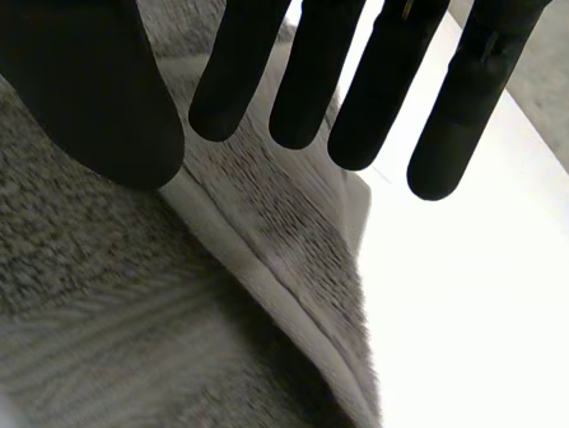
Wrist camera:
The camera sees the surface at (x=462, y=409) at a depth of 10 inches.
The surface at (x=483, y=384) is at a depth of 10 inches.
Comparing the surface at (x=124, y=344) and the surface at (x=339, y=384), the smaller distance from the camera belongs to the surface at (x=124, y=344).
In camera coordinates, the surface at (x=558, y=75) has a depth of 23 inches.
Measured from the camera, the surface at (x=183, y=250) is 7 inches away.
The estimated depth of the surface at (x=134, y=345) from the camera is 6 inches.
